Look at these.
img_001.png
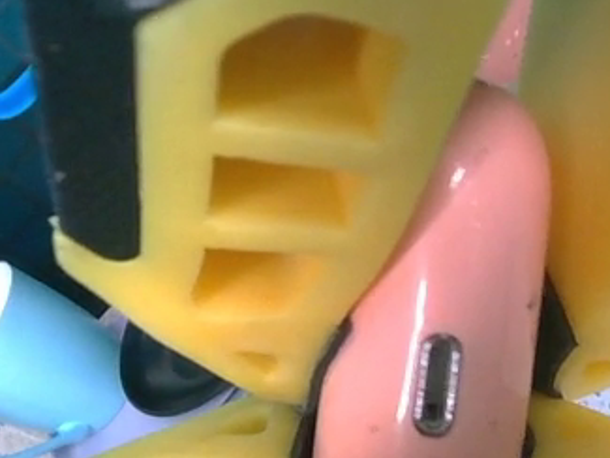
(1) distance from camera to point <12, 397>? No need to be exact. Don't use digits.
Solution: Eighteen inches
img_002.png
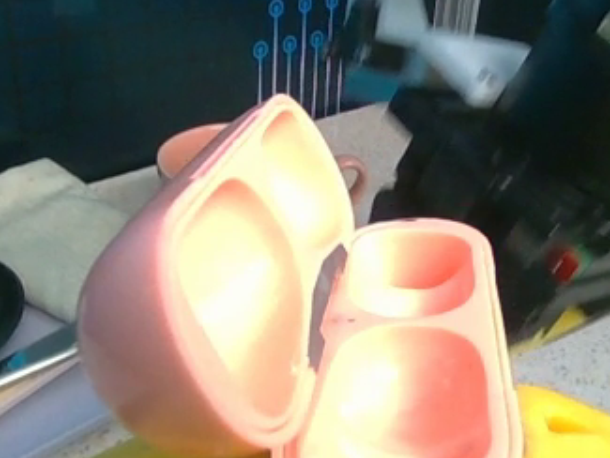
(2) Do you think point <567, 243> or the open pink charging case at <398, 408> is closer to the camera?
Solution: The open pink charging case at <398, 408>
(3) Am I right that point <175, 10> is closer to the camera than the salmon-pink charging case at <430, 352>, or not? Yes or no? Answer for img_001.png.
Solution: Yes
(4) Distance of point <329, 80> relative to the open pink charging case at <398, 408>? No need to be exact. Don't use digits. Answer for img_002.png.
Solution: Twenty-nine inches
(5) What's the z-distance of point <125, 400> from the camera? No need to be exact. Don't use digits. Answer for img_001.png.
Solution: Nineteen inches
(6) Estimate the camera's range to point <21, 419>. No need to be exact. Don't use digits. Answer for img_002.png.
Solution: Sixteen inches
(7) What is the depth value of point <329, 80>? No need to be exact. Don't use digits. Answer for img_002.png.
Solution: Thirty-one inches
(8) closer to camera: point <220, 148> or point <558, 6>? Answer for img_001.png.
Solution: Point <220, 148>
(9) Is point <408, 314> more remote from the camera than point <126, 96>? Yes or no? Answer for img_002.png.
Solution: No
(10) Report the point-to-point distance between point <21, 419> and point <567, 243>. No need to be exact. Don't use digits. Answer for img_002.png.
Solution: Thirteen inches
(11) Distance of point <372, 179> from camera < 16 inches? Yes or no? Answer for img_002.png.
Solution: No
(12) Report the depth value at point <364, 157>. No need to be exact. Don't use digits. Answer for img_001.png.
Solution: Two inches
